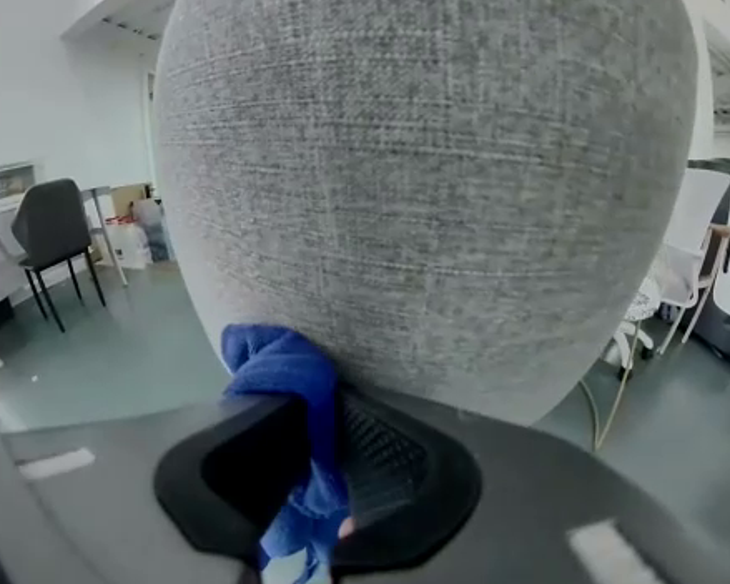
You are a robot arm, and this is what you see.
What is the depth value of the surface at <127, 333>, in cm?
95.7 centimetres
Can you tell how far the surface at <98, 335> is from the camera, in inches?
34.8 inches
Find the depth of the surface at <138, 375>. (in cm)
76.4 centimetres
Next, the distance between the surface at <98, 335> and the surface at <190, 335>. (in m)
0.551 metres
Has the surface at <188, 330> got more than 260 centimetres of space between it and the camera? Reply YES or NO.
NO
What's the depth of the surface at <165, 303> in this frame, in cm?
127.6 centimetres
